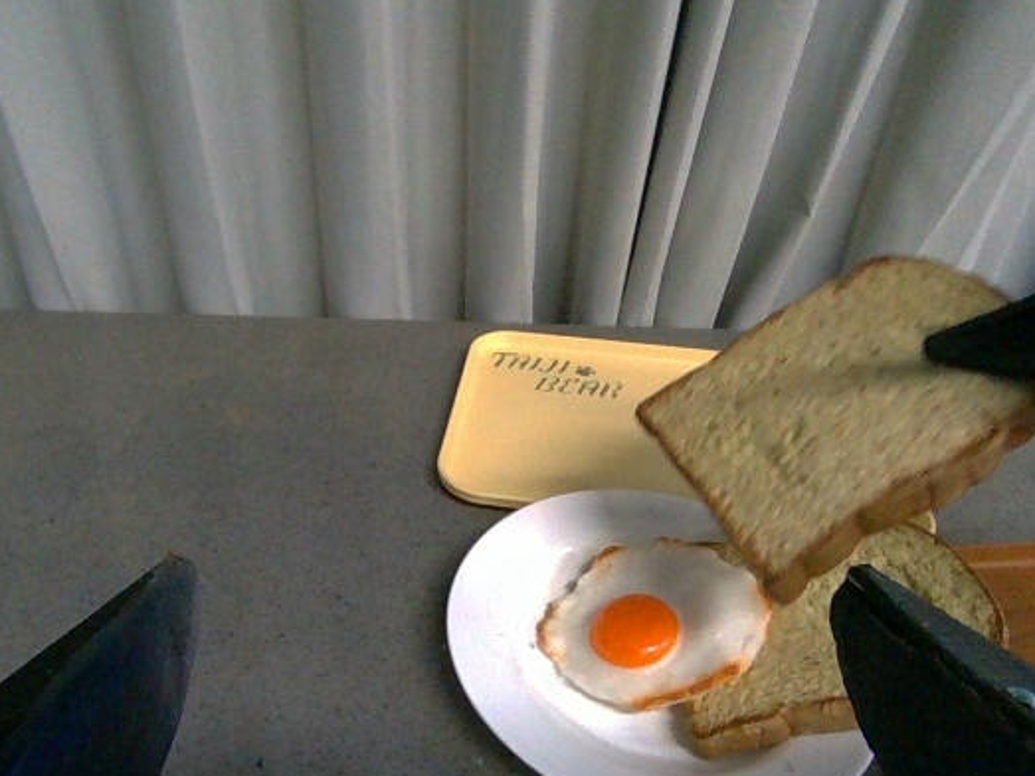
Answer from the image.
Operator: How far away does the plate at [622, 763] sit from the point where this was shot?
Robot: 33.6 centimetres
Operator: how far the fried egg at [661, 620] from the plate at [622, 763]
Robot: 7.0 centimetres
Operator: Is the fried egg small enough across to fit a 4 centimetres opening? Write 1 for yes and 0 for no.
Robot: 0
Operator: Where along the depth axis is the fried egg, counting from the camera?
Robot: 37.4 centimetres
